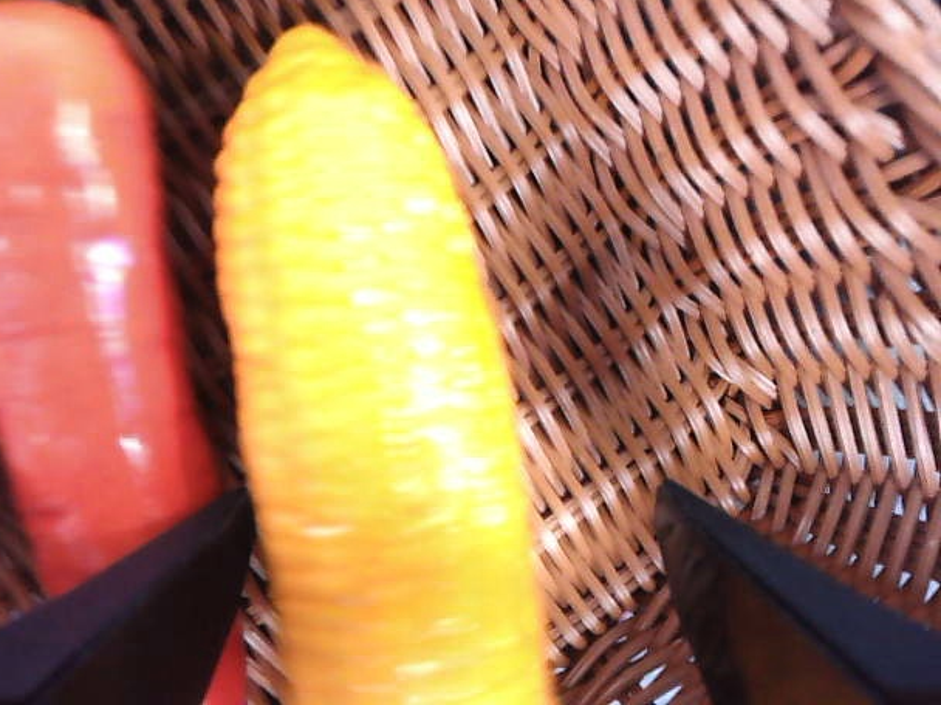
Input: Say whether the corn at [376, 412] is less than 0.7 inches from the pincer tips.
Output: no
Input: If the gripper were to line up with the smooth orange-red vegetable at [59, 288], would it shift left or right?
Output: left
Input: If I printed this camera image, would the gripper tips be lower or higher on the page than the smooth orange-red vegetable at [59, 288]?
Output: lower
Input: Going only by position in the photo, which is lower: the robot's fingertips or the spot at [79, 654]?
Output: the spot at [79, 654]
